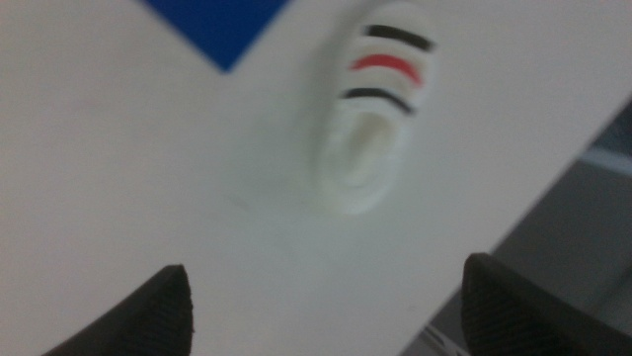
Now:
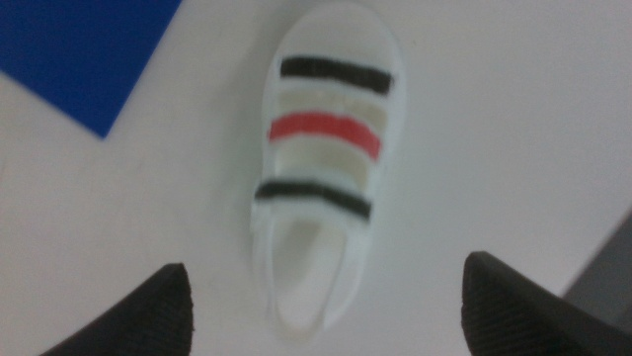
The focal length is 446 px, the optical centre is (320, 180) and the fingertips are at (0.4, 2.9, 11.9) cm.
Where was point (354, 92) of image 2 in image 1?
[410, 48]
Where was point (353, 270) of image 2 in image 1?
[388, 174]
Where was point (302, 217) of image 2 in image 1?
[371, 110]
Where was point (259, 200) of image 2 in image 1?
[345, 99]
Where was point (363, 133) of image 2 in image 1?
[413, 71]
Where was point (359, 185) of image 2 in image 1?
[407, 97]
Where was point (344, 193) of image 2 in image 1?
[399, 98]
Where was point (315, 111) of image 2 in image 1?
[386, 54]
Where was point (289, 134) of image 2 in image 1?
[367, 66]
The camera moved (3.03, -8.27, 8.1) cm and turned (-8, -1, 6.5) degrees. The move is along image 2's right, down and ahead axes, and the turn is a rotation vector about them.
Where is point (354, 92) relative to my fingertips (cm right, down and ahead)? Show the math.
Same point in image 1: (410, 48)
Lens distortion: small
Corrected for the turn = (410, 48) rotated by (8, 1, -6.5) degrees = (403, -34)
Disparity in y = -34 - 92 = -126 px
Pixels from centre = -34 - 180 = -214 px
Depth = (focal length * move down - pixels from centre * move ahead) / disparity = (446 * (-8.27) - (-214) * 8.1) / (-126) = (-3688.42 - (-1733.4)) / (-126) = -1955.02 / (-126) = 15.5 cm
Right of the camera = (x - centre x) * depth / focal length = (354 - 320) * 15.5 / 446 = 1.2 cm
Down from the camera = (y - centre y) * depth / focal length = (92 - 180) * 15.5 / 446 = -3.1 cm
From the fingertips = (right, down, depth) - fingertips = (1.2, -3.1, 15.5) - (0.4, 2.9, 11.9) = (0.8, -6.0, 3.6) cm
If I closed now, would that point be between the fingertips? no
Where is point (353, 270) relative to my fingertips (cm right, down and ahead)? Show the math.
Same point in image 1: (388, 174)
Lens distortion: small
Corrected for the turn = (388, 174) rotated by (8, 1, -6.5) degrees = (392, 103)
Disparity in y = 103 - 270 = -167 px
Pixels from centre = 103 - 180 = -77 px
Depth = (focal length * move down - pixels from centre * move ahead) / disparity = (446 * (-8.27) - (-77) * 8.1) / (-167) = (-3688.42 - (-623.7)) / (-167) = -3064.72 / (-167) = 18.4 cm
Right of the camera = (x - centre x) * depth / focal length = (353 - 320) * 18.4 / 446 = 1.4 cm
Down from the camera = (y - centre y) * depth / focal length = (270 - 180) * 18.4 / 446 = 3.7 cm
From the fingertips = (right, down, depth) - fingertips = (1.4, 3.7, 18.4) - (0.4, 2.9, 11.9) = (1.0, 0.8, 6.5) cm
If I closed now, would that point be between the fingertips? no
